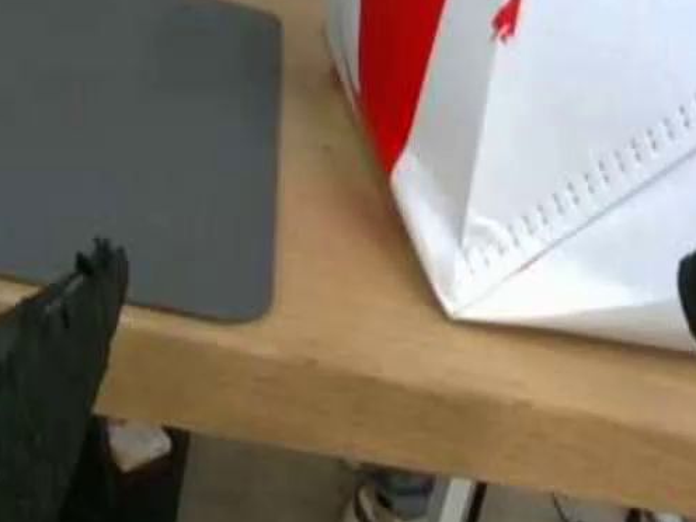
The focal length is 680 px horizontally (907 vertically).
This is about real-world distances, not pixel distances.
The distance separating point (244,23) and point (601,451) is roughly 34.6 cm.
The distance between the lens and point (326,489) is 143.1 cm.
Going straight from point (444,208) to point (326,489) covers 127.7 cm.
